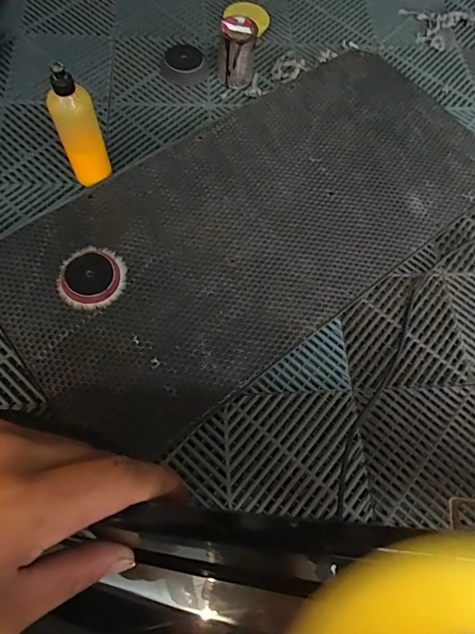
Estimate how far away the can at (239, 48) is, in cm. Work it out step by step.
Edge pixels: (240, 15), (234, 89)
True span ≈ 15.2 cm
Span in the image = √((240 - 234)² + (89 - 15)²) = 74 px
Focal length ≈ 420 px
Depth = focal length · true span / span in the image = 420 · 15.2 / 74 = 86.3 cm
